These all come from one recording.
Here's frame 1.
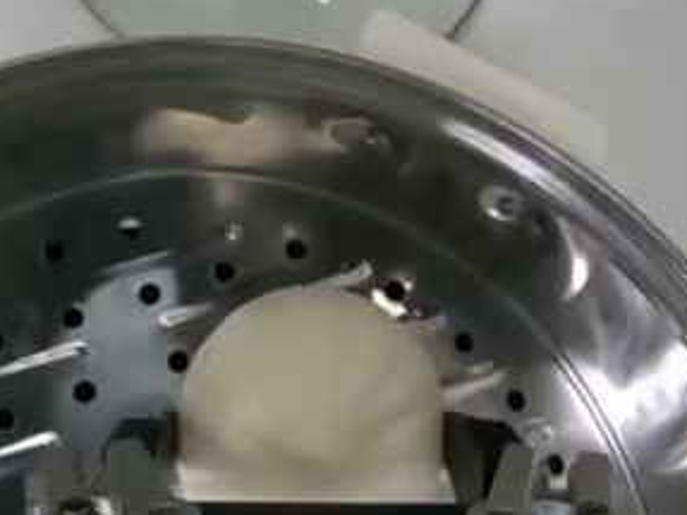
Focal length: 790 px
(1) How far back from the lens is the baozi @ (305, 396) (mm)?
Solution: 219 millimeters.
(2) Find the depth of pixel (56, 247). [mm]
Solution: 243 millimeters.
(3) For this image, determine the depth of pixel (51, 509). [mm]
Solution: 144 millimeters.
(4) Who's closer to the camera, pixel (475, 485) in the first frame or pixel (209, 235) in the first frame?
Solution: Pixel (475, 485) in the first frame.
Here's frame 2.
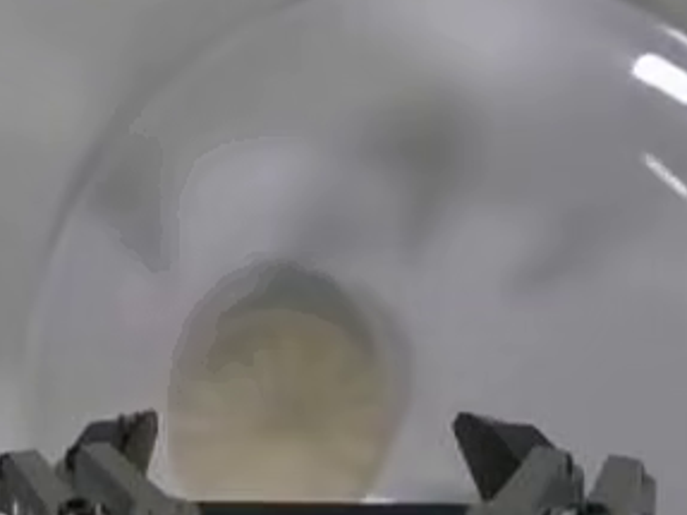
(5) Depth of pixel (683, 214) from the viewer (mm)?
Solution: 309 millimeters.
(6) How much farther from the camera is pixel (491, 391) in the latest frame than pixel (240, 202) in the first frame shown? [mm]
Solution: 54 millimeters.
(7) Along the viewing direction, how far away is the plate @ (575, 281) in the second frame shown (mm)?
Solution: 312 millimeters.
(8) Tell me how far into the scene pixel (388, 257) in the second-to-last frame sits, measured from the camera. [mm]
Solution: 258 millimeters.
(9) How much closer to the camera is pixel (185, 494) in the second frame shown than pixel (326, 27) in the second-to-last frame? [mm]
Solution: 152 millimeters.
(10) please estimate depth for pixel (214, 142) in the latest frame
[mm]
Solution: 288 millimeters.
